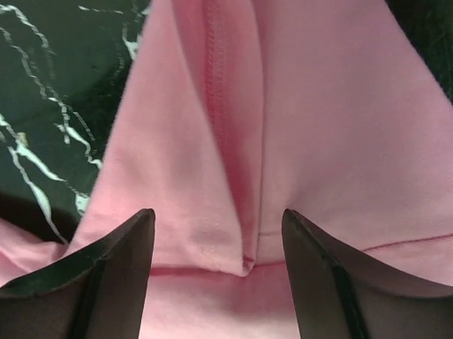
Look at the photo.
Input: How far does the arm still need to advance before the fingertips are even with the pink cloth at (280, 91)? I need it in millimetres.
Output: 27 millimetres
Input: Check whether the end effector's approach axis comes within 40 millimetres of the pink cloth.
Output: nope
